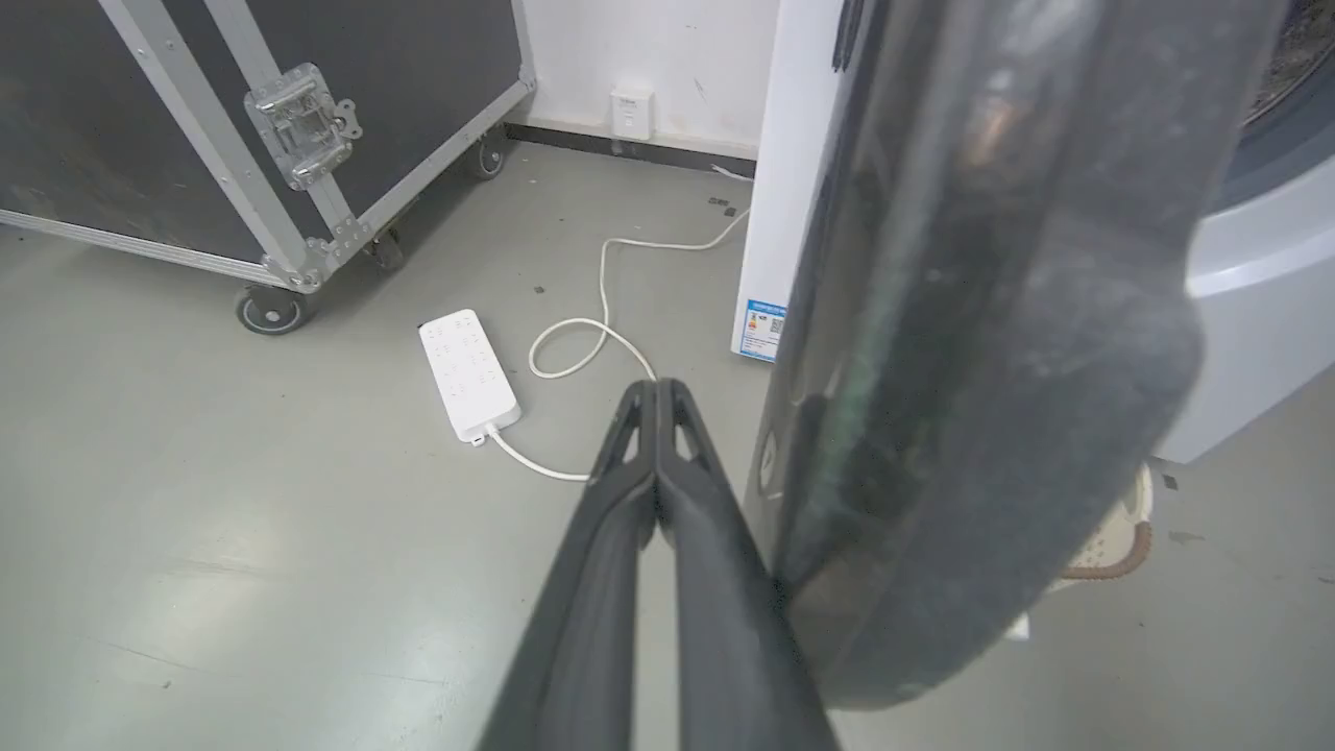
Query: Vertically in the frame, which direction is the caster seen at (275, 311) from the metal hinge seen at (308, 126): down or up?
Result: down
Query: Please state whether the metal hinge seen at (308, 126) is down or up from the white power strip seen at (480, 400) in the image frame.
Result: up
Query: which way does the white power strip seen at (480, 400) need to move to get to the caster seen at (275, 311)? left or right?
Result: left
